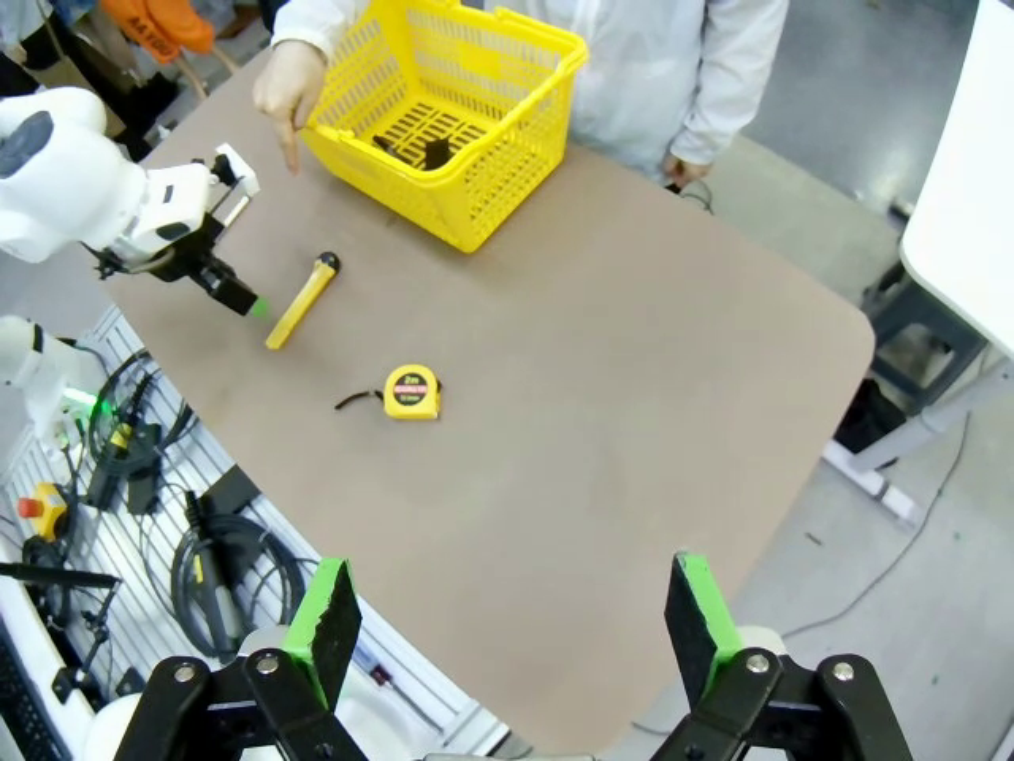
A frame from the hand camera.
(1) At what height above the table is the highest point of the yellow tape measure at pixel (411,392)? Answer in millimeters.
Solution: It reaches 23 millimetres.
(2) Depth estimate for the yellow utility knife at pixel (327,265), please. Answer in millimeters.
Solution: I'd estimate 694 millimetres.
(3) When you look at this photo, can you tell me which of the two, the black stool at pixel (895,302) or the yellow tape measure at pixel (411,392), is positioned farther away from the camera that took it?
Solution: It would be the black stool.
